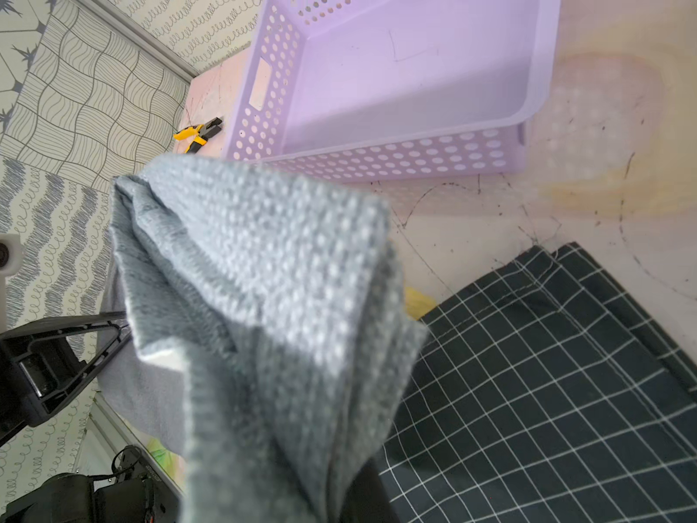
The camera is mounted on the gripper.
1. Need the farther of the spot at [354, 166] and the spot at [64, 106] from the camera.
The spot at [64, 106]
2. Need the farther of the spot at [196, 49] and the spot at [41, 365] from the camera.
The spot at [196, 49]
3. Need the farther of the spot at [197, 52] and the spot at [2, 181] from the camera.
The spot at [197, 52]
4. Estimate how far from the lens the spot at [133, 443] is. A rough figure will do.
About 469 mm
5. Now find how far the spot at [197, 52] is from the spot at [133, 443]. A rough figure will do.
About 752 mm
